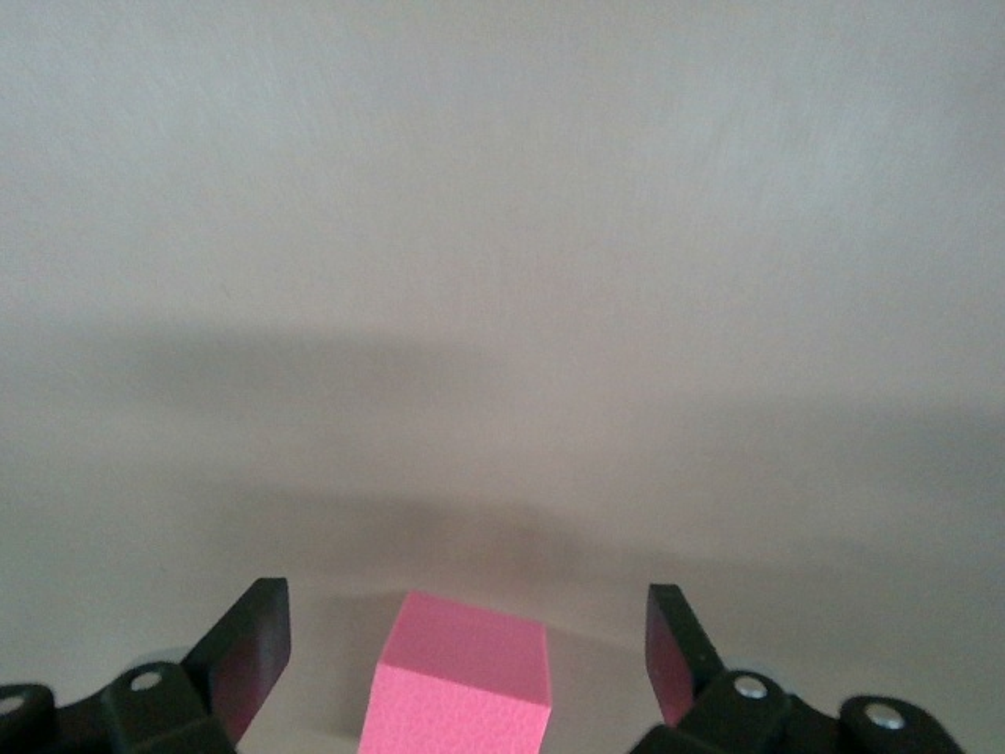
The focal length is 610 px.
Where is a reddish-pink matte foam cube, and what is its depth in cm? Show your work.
Location: (462, 682)
Endpoints: (378, 670), (550, 705)
Size in pixels = sqrt((550 - 378)^2 + (705 - 670)^2) = 176 px
Physical size: about 5.8 cm
Distance from the camera = focal length * physical size / size in pixels = 610 * 5.8 / 176 = 20.1 cm
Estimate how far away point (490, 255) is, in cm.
22.4
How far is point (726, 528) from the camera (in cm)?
24.3
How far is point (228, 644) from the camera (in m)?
0.118
